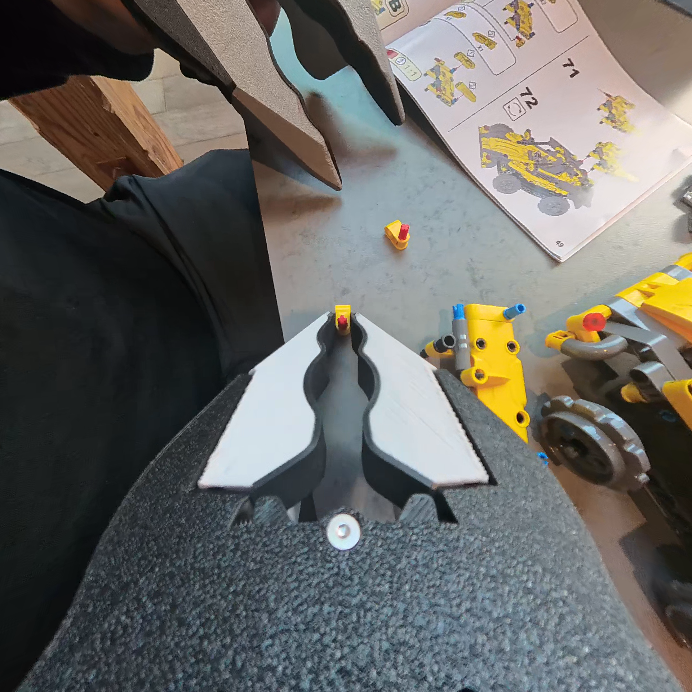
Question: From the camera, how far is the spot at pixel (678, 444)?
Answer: 11.2 cm

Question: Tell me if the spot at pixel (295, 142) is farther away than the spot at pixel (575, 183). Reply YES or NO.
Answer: NO

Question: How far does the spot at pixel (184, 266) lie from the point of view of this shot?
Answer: 26.6 cm

